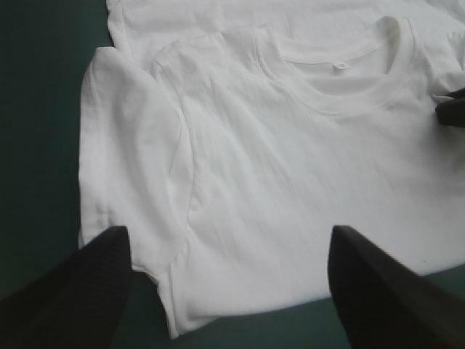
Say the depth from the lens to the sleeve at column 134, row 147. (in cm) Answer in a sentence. The sleeve at column 134, row 147 appears at a camera distance of 29.5 cm.
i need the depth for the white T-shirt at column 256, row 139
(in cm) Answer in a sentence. The white T-shirt at column 256, row 139 sits 33.5 cm from the camera.
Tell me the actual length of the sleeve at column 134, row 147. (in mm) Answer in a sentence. The longest measurement of the sleeve at column 134, row 147 is around 167 mm.
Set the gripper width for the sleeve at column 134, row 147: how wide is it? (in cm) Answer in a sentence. Measured across, the sleeve at column 134, row 147 comes to 8.9 cm.
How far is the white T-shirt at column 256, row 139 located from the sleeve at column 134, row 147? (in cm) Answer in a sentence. The distance from the white T-shirt at column 256, row 139 to the sleeve at column 134, row 147 is 11.0 cm.
